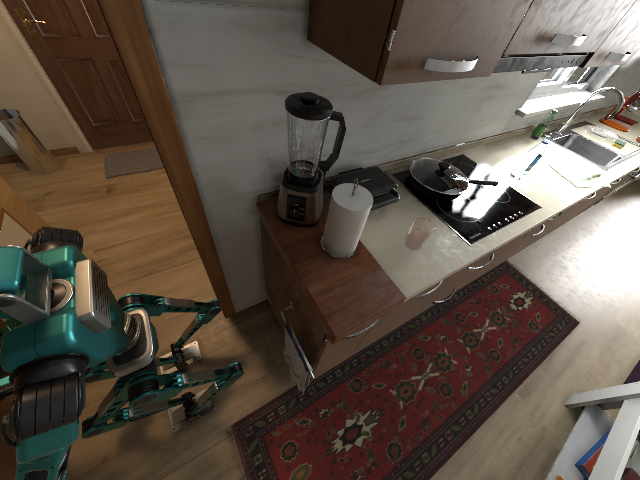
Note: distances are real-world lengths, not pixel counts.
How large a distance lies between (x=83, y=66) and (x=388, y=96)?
2654 millimetres

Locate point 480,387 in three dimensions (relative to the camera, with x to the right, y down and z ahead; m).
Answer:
(0.990, 0.910, 1.552)

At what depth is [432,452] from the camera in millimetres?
1316

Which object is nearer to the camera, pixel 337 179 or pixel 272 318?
pixel 337 179

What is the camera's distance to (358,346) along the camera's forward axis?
1.293 metres

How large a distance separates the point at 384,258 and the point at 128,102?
290.9 cm

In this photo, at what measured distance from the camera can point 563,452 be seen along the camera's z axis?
4.246 feet

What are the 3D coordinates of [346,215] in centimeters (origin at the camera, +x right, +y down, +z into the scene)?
(7.9, -7.3, 74.7)

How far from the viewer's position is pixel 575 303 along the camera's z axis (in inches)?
81.34

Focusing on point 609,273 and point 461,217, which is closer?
point 461,217

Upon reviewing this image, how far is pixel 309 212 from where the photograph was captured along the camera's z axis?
92.5cm

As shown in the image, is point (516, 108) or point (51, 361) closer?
point (51, 361)

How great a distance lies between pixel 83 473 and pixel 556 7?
2374 millimetres

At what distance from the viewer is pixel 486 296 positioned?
6.542 ft

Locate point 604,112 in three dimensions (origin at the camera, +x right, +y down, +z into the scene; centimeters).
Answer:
(284.1, -127.3, 251.2)

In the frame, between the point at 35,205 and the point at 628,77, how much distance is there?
513.6cm

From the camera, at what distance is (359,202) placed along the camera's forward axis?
29.69 inches

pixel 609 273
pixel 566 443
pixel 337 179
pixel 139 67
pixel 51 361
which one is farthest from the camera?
pixel 609 273

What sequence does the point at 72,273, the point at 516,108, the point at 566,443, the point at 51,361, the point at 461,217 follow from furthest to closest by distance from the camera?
the point at 516,108, the point at 566,443, the point at 461,217, the point at 72,273, the point at 51,361

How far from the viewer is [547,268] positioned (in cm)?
228.2

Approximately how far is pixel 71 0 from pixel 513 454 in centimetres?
411.1

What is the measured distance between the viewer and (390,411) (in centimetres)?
141.1

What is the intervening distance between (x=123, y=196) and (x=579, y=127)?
3974 mm
